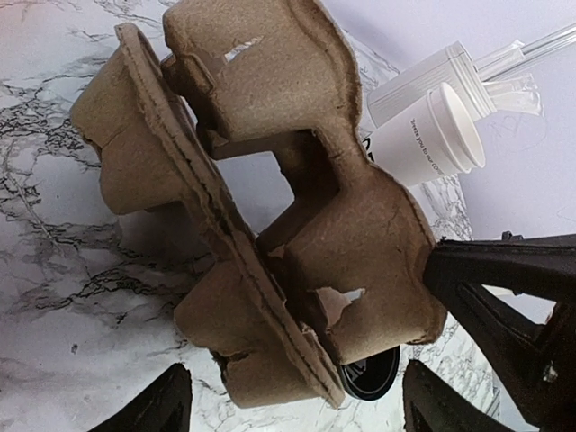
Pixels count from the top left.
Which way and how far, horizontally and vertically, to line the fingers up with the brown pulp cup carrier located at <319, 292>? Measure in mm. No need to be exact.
Right 9 mm and up 12 mm

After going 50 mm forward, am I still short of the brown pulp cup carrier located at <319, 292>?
Nope

